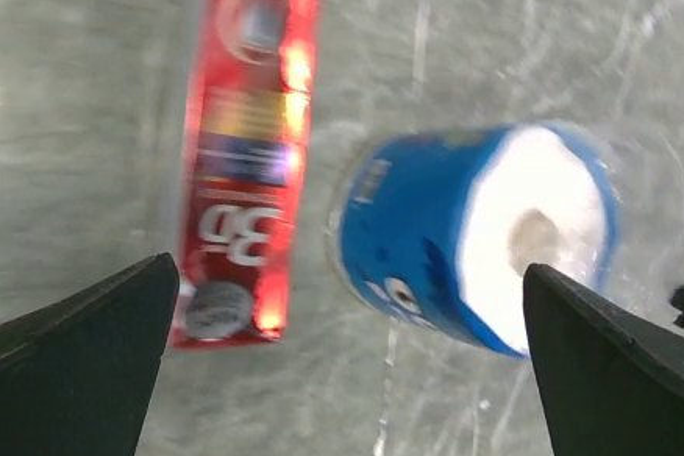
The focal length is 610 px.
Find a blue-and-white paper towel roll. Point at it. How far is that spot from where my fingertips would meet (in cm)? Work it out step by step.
Where the fingertips would meet: pixel (346, 273), depth ≈ 14.9 cm
Blue-and-white paper towel roll: pixel (444, 216), depth ≈ 26.6 cm
Ahead = object depth - fingertip depth = 26.6 - 14.9 = 11.7 cm
Right of the fingertips ≈ 3.8 cm
Down from the fingertips ≈ -1.1 cm
Total distance = sqrt(ahead^2 + right^2 + down^2) = sqrt(11.7^2 + 3.8^2 + (-1.1)^2) = 12.4 cm
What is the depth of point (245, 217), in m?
0.280
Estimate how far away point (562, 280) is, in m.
0.129
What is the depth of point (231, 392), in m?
0.321
